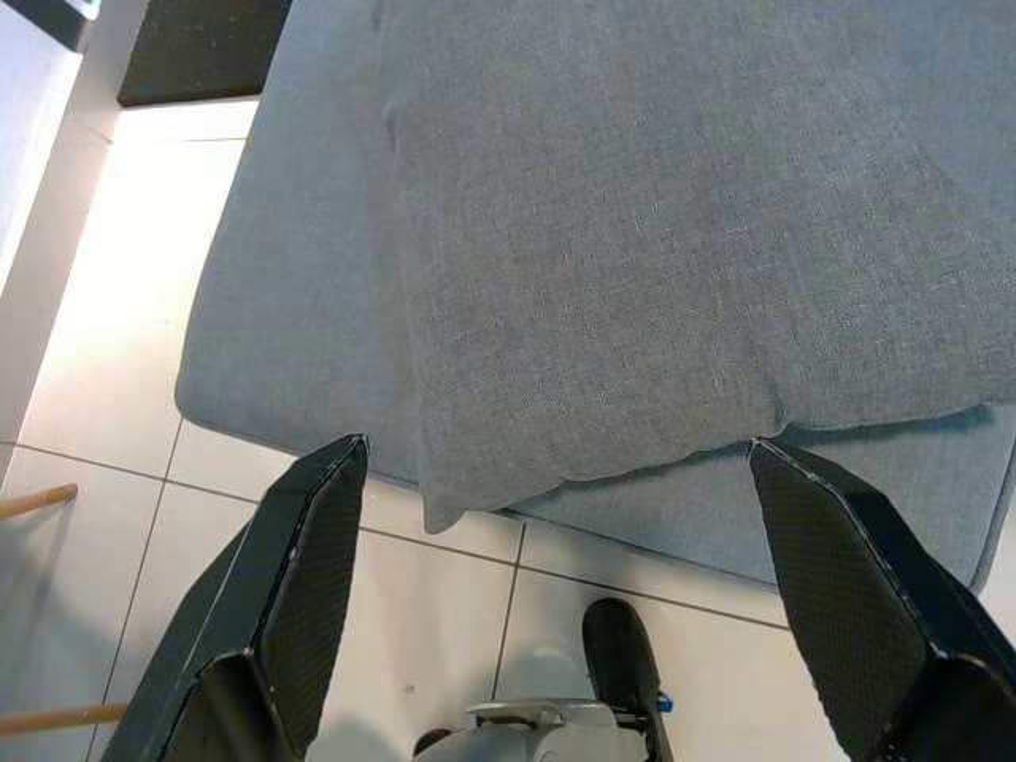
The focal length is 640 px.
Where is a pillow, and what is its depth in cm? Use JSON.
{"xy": [686, 238], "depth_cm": 23.0}
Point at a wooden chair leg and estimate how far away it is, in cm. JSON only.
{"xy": [65, 492], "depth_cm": 103.4}
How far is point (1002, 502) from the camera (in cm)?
27.8
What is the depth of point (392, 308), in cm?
41.3
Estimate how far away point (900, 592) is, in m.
0.072
